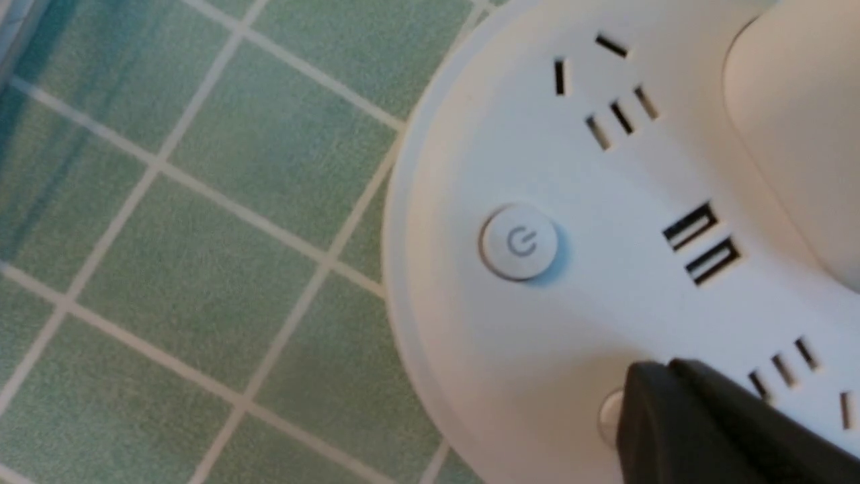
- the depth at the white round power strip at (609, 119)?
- about 12.8 centimetres
